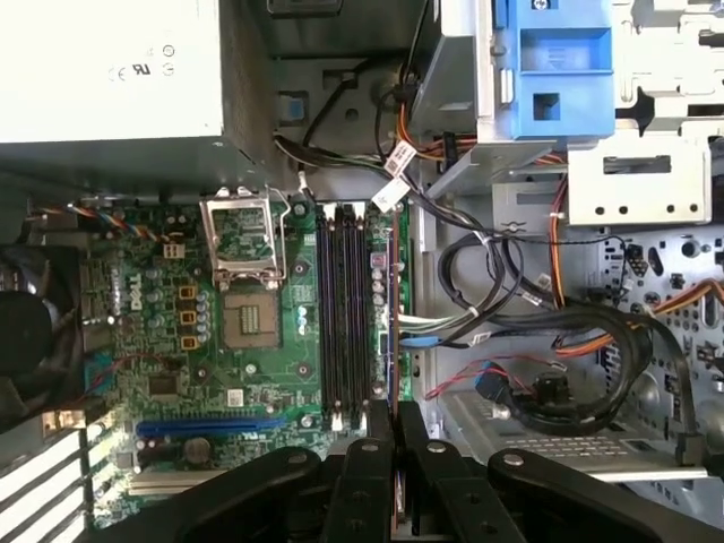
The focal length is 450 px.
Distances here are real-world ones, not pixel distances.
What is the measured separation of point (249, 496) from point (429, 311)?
0.262 metres

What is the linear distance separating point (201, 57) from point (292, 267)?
0.169 meters

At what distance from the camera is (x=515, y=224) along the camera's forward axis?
0.287m

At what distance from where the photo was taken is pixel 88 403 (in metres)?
0.315

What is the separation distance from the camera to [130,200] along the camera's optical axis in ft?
1.070

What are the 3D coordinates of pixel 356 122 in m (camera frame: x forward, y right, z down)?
(0.335, -0.004, -0.115)

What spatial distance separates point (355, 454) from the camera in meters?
0.114

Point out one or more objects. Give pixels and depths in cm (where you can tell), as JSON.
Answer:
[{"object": "cables", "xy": [566, 330]}, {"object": "motherboard", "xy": [266, 362], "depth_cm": 33.1}, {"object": "drive caddy", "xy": [560, 68], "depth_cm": 17.8}, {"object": "power supply", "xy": [114, 68], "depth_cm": 18.2}]

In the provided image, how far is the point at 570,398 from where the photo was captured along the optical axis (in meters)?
0.314

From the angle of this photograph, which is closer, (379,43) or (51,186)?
(51,186)

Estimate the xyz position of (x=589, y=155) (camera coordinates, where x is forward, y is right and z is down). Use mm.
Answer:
(185, 95, -50)

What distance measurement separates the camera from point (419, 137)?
31.2cm

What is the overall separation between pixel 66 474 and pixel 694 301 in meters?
0.420

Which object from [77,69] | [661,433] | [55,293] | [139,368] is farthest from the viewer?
[139,368]

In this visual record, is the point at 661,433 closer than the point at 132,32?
No

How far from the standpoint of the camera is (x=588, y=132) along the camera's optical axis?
176mm

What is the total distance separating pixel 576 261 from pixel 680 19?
0.190 metres

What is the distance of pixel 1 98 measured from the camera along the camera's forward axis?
0.181 m
